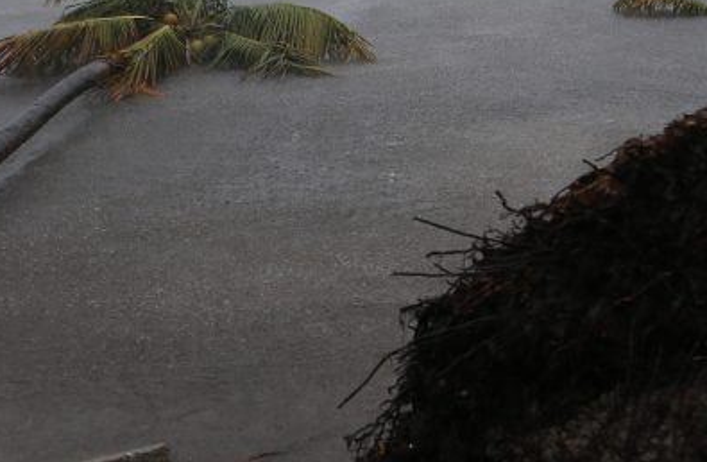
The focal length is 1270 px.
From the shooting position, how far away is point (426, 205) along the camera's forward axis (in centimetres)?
890

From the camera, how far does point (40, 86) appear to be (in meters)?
13.8

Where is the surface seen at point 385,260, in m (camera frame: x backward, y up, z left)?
(-7.82, -0.18, -0.19)

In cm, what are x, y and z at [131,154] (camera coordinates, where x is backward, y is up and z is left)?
(-1071, 65, 188)

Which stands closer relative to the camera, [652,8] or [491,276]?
[491,276]

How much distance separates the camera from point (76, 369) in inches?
251

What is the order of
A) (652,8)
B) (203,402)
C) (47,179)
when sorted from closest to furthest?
1. (203,402)
2. (47,179)
3. (652,8)

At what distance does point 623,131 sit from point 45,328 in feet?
18.2

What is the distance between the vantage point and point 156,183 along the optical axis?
9.81m

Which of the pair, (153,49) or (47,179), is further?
(153,49)

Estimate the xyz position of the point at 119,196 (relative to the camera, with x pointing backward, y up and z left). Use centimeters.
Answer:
(-951, 27, 177)

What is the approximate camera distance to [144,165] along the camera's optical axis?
408 inches

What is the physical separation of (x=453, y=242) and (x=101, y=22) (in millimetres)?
7252

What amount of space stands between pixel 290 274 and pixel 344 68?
21.7ft

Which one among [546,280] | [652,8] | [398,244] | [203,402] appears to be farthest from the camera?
[652,8]

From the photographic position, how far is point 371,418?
5671mm

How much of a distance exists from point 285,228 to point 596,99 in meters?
4.40

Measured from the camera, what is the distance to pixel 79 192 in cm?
962

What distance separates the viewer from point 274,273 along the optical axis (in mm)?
7703

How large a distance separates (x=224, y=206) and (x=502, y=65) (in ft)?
17.6

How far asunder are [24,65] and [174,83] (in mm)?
1855

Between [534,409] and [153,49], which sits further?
[153,49]

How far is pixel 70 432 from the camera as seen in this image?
5.70 metres
